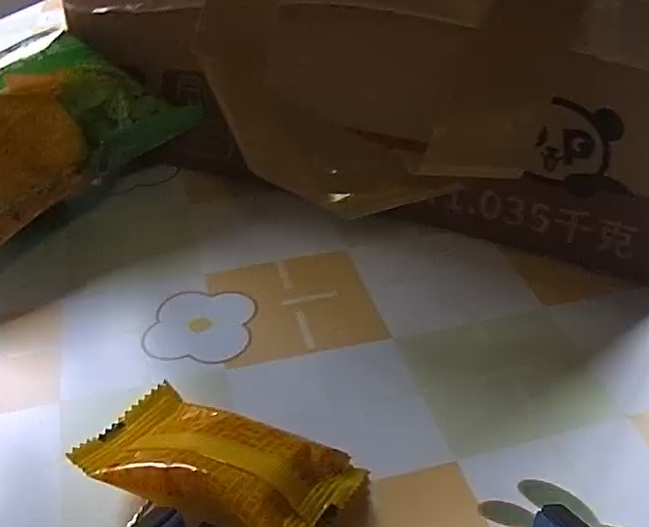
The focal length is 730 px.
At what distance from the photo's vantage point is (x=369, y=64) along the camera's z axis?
0.248 meters

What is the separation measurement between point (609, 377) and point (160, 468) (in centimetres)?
13.6

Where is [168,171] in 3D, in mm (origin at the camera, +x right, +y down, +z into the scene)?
(-73, -44, 336)

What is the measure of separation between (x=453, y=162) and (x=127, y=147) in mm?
157

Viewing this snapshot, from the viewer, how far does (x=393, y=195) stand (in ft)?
0.723

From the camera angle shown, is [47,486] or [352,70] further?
[352,70]

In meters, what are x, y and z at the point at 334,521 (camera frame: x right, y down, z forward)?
(0.002, 0.065, 0.176)

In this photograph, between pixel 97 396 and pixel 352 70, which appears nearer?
pixel 97 396

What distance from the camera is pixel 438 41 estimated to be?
0.759 ft

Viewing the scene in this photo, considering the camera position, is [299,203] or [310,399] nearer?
[310,399]

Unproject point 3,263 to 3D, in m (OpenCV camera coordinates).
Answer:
(-0.135, -0.003, 0.286)

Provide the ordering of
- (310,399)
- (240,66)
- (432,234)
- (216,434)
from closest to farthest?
(216,434)
(310,399)
(240,66)
(432,234)

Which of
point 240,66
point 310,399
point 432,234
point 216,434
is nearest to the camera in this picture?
point 216,434

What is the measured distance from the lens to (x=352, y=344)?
0.231m

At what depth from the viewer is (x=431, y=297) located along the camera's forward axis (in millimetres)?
248

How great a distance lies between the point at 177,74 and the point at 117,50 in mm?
35

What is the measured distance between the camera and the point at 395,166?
0.223m

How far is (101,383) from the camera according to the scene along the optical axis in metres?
0.223

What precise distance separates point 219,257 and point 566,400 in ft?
0.457

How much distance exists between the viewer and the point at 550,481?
0.592 ft

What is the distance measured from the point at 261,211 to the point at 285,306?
66 millimetres

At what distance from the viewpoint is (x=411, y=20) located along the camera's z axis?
0.232m

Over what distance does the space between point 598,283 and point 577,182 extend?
1.53 inches
